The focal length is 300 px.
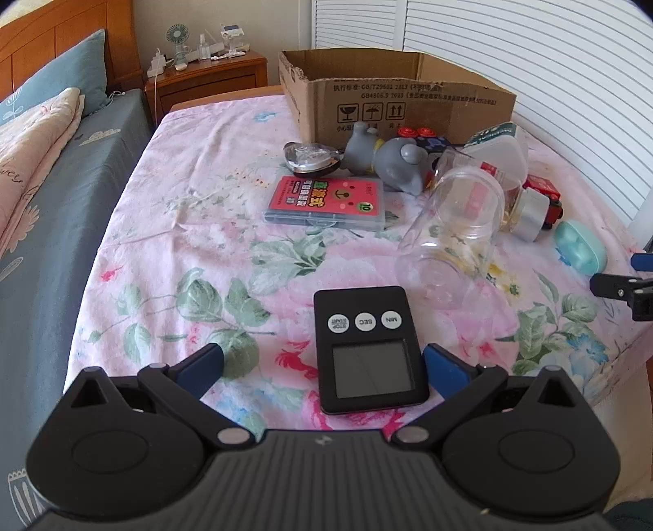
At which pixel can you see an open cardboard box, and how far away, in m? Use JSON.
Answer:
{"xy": [398, 103], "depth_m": 0.251}

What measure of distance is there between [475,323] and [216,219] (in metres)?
0.20

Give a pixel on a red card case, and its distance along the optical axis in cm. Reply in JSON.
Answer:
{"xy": [326, 199], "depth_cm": 21.9}

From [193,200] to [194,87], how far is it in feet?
3.24

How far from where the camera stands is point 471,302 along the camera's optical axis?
17.2 cm

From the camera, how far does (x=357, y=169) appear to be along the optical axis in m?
0.24

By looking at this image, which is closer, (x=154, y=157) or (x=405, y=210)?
(x=405, y=210)

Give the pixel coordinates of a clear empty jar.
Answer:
[456, 239]

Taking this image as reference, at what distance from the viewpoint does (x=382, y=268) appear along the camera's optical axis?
0.623 ft

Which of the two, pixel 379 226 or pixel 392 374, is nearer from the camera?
pixel 392 374

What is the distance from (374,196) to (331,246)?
56 mm

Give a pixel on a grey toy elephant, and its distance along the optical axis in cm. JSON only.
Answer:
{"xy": [385, 157], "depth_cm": 21.6}

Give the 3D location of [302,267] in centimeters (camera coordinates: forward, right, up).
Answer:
(18.9, -1.3, 0.4)

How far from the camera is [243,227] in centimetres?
21.5

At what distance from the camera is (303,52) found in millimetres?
382

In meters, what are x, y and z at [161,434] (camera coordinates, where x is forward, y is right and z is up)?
(0.054, -0.036, -0.036)

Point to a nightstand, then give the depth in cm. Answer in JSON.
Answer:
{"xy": [212, 79], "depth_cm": 91.0}

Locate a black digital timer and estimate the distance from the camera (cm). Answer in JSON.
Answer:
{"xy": [369, 349], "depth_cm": 14.6}

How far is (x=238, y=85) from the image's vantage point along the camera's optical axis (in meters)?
0.97

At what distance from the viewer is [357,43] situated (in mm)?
911

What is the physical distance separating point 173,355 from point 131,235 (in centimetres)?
12.6

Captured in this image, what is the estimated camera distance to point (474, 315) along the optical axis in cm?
16.7

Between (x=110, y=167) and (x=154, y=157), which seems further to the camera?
(x=110, y=167)
